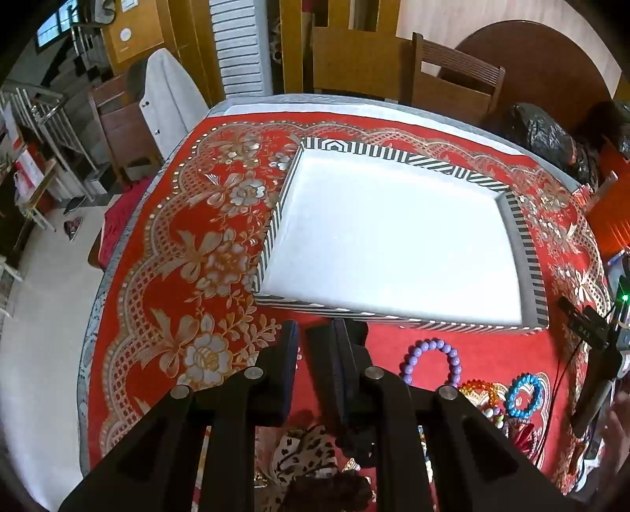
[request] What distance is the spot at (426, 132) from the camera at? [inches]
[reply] 15.3 in
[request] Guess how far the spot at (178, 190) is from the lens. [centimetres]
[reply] 30.3 cm
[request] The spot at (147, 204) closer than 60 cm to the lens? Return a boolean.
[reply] True
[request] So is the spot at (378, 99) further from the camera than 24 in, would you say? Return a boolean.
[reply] True
